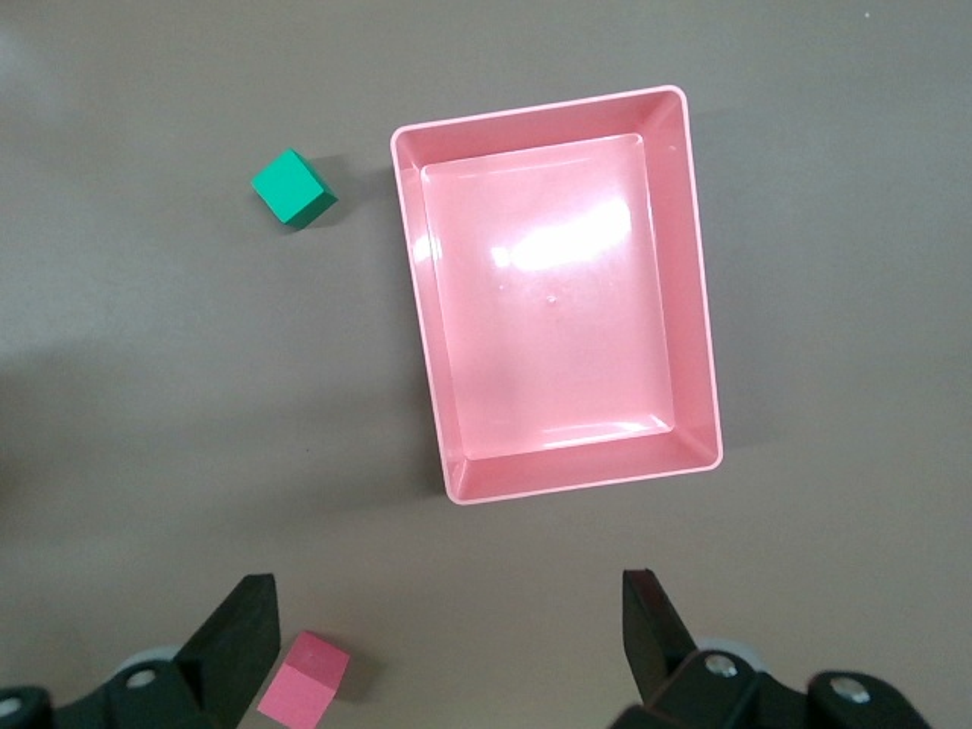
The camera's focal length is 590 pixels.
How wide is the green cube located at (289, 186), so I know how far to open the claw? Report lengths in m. It's about 0.052 metres across.
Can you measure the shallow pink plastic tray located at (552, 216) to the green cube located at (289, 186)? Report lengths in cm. Somewhere around 24.6 centimetres.
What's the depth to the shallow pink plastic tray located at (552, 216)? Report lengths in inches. It's roughly 22.6 inches from the lens.
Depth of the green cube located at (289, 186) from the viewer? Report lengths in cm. It's 52.5 centimetres away.
